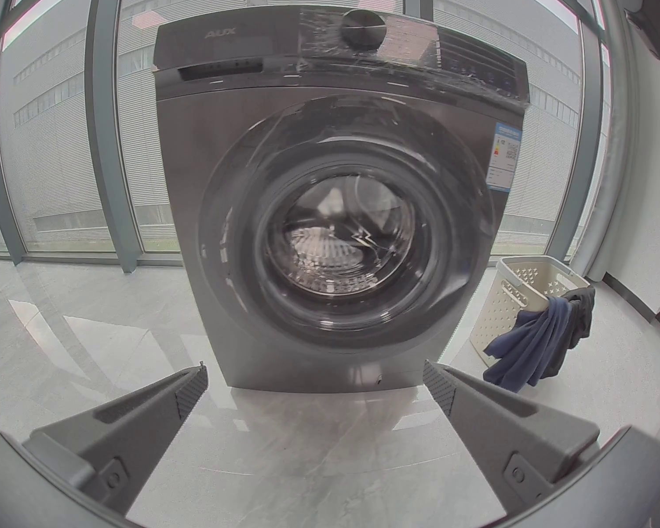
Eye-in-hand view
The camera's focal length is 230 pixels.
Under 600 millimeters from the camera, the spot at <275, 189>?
yes

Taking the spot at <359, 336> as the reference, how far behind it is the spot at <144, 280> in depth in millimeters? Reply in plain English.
By about 541 millimeters.

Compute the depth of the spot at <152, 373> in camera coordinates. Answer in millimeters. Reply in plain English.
The spot at <152, 373> sits about 580 millimeters away.

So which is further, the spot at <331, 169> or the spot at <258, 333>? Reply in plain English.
It would be the spot at <258, 333>.

